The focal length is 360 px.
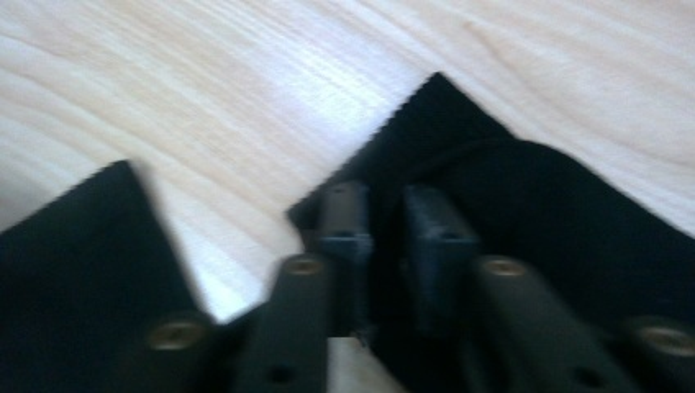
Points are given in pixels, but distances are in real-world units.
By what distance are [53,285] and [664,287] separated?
0.160m

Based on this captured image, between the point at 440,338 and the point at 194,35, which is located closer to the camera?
the point at 440,338

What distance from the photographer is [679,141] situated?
0.116 meters

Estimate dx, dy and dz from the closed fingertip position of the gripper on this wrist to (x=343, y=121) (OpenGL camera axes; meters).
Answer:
(-0.010, 0.033, -0.015)

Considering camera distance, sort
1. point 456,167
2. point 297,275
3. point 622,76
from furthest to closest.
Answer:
point 622,76 > point 456,167 > point 297,275

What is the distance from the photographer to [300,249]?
0.359 ft

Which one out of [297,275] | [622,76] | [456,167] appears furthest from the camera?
[622,76]

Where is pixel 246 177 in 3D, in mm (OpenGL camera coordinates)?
(-35, 7, -126)

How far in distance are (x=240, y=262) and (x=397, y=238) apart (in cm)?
5.6

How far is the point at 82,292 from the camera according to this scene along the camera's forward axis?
0.320ft

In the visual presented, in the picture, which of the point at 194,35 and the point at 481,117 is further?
the point at 194,35

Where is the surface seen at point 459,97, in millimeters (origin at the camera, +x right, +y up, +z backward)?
(34, 30, -107)

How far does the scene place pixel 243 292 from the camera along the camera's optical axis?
4.59 inches

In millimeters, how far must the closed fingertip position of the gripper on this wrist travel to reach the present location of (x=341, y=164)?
23

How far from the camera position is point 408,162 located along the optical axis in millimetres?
100

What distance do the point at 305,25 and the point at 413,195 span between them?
88 millimetres

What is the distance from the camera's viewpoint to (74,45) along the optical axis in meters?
0.145

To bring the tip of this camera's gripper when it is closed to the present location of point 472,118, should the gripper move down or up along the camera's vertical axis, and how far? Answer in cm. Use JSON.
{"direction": "up", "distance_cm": 2.9}

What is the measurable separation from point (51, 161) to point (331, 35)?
0.117 m

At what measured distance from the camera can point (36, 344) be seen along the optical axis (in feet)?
0.312

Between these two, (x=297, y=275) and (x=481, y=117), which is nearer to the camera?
(x=297, y=275)

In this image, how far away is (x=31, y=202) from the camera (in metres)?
0.131

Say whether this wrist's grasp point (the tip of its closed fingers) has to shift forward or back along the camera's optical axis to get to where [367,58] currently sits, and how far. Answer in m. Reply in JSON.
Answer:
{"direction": "forward", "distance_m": 0.020}

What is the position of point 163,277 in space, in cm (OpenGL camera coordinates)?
(-5.8, -2.6, -11.2)

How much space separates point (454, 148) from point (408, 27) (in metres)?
0.062

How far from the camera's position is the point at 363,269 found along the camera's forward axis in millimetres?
76

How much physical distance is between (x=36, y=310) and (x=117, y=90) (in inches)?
3.30
